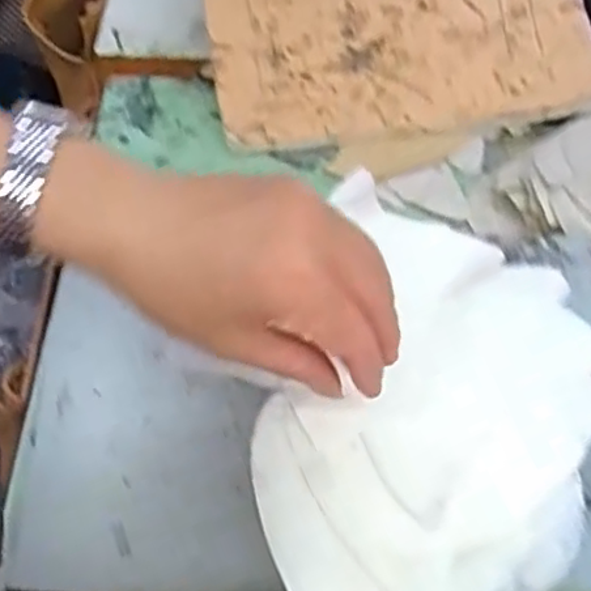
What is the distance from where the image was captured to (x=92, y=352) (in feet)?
1.19

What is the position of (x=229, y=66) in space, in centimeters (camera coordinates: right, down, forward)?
(-4.3, -14.9, 50.6)

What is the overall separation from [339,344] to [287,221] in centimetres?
4.7

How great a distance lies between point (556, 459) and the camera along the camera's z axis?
333 mm

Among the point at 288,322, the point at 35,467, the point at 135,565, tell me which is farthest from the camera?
the point at 35,467

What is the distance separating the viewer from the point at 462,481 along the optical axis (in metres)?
0.33

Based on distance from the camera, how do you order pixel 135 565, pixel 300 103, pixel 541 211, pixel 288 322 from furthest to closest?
1. pixel 300 103
2. pixel 541 211
3. pixel 135 565
4. pixel 288 322

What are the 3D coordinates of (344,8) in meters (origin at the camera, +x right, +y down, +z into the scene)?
(0.032, -0.188, 0.514)

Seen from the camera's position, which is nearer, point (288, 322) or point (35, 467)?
point (288, 322)

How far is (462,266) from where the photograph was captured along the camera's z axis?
1.282 feet

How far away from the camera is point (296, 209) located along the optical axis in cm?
26.5

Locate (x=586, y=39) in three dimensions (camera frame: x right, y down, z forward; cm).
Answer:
(19.1, -16.8, 52.2)

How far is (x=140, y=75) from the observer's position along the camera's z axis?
0.53m

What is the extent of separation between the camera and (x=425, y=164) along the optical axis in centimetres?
49.7

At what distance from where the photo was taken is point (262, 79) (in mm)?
504

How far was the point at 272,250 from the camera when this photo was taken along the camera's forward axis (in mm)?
251

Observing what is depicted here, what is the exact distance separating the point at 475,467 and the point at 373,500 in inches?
1.88

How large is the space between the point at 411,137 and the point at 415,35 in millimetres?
70

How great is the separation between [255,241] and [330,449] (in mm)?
113

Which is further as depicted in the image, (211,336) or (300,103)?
(300,103)

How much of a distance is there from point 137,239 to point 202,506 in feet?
0.42

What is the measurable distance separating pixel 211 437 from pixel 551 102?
12.80 inches

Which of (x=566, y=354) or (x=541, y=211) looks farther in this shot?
(x=541, y=211)
